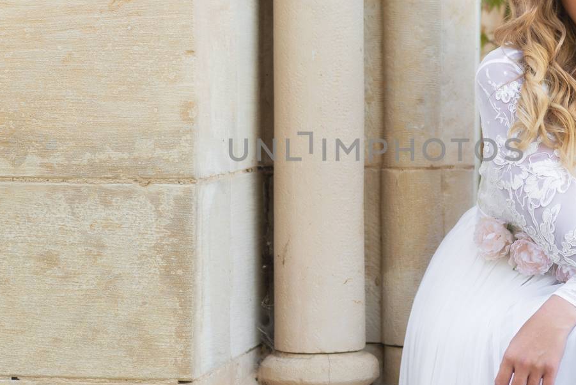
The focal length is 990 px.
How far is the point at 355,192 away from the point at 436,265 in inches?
11.2

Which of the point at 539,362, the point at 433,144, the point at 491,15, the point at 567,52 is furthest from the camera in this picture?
the point at 491,15

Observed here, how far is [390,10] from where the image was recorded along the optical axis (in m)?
2.43

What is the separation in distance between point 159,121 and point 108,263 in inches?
12.4

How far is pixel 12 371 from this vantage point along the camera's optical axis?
215cm

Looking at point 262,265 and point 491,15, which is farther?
point 491,15

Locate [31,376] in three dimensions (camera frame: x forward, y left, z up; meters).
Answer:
(2.15, 0.53, -0.38)

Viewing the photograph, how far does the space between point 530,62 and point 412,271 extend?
695 mm

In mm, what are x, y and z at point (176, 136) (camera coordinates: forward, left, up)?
(2052, 228, 115)

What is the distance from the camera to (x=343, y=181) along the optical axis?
91.8 inches

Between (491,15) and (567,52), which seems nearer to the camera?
(567,52)

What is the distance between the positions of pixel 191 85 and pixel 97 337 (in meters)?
0.56

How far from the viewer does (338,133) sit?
7.60 ft

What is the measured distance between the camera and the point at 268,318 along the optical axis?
2495 mm

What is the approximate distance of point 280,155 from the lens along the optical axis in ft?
7.67

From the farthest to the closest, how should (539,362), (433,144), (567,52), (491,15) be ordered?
(491,15) → (433,144) → (567,52) → (539,362)

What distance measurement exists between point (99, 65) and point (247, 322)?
714mm

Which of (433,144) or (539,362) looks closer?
(539,362)

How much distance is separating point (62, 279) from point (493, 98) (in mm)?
969

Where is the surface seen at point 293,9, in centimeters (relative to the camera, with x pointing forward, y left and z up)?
(229, -1, 42)

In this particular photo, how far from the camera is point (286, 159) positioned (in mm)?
2330

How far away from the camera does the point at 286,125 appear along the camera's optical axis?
232 cm

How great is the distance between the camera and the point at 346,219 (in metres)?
2.35
